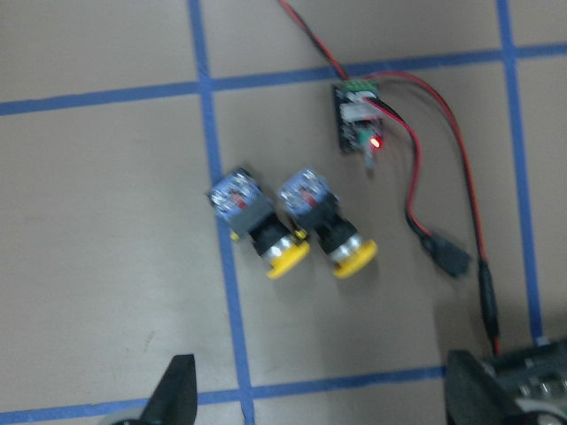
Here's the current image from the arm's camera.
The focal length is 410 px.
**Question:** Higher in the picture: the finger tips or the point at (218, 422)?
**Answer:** The finger tips are higher in the picture.

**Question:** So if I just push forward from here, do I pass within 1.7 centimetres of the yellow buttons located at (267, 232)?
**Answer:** No

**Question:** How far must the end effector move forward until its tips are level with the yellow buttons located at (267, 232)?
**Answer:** Something like 13.6 centimetres.

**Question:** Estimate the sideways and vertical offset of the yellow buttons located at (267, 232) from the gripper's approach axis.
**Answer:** Move 2.7 centimetres left and 2.9 centimetres up.

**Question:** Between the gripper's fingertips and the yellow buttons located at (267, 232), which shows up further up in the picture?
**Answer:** The yellow buttons located at (267, 232) is further up in the picture.

